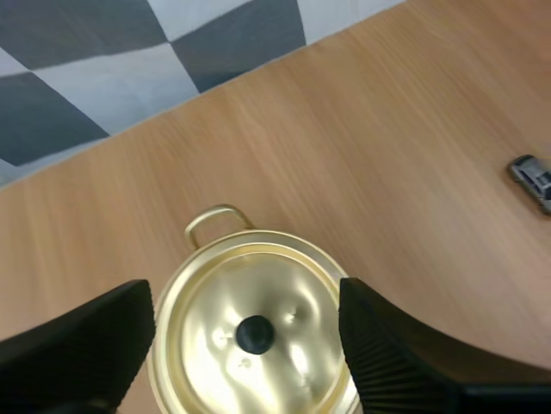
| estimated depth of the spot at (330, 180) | 36.9 cm |
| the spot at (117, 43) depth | 35.6 cm |
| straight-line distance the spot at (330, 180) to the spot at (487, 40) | 26.8 cm |
